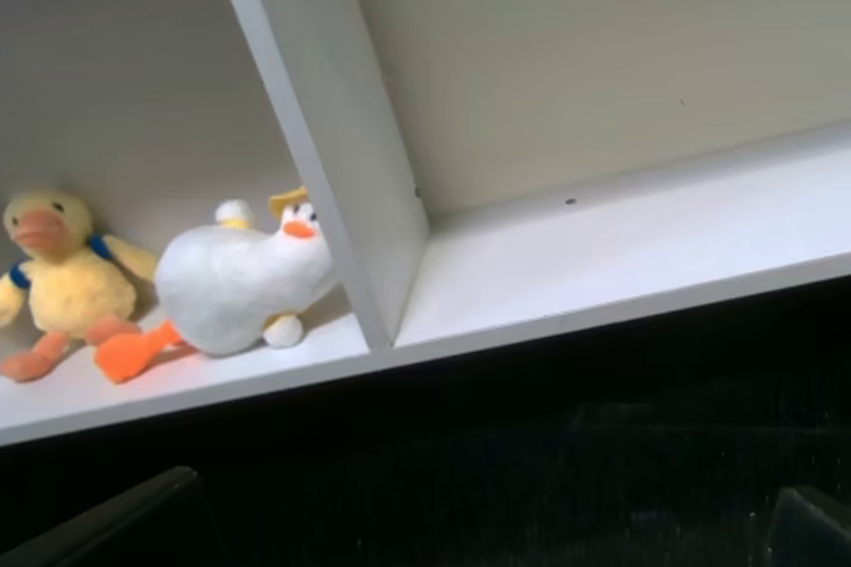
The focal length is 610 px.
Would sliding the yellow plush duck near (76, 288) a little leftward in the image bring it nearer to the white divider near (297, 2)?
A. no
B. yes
A.
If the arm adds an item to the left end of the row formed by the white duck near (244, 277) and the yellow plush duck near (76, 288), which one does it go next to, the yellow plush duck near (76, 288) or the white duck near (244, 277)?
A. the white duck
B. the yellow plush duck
B.
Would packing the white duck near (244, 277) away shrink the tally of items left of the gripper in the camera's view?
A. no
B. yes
B.
